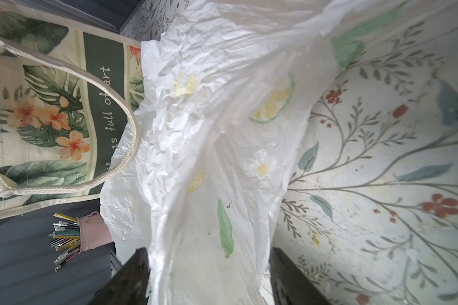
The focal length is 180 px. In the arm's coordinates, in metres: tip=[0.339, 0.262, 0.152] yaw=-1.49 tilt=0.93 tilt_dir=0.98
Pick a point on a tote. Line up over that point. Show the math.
Tote: pixel (40, 69)
Where the gripper would land: (302, 211)
Offset right in the picture ~ -0.260 m
Offset up in the picture ~ 0.169 m
Picture right, in the arm's axes = (cos(yaw), sin(yaw)) = (cos(-1.49), sin(-1.49)) = (0.081, -0.997)
Picture up, in the arm's axes = (-sin(yaw), cos(yaw)) = (0.997, 0.081)
Move = offset right * picture right + offset up * picture up = -0.260 * (0.081, -0.997) + 0.169 * (0.997, 0.081) = (0.147, 0.273) m
New position = tip + move = (0.339, 0.262) + (0.147, 0.273) = (0.486, 0.535) m
Distance to move = sqrt(0.147**2 + 0.273**2) = 0.310 m
Already lined up (within 0.02 m)? 0.310 >= 0.02, so no
